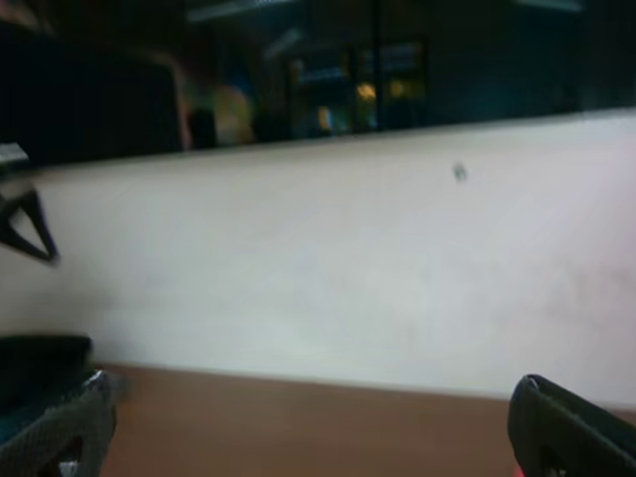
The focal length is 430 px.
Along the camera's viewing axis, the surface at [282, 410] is 0.65 metres out.
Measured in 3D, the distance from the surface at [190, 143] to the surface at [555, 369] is 0.67 metres.
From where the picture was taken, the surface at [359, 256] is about 0.66 metres away.
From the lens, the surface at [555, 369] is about 0.61 metres away.
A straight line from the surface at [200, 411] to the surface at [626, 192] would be 0.67 metres long.
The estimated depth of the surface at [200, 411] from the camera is 0.66 metres.
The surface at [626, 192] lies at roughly 0.55 metres from the camera.
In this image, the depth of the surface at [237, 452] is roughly 0.56 metres.
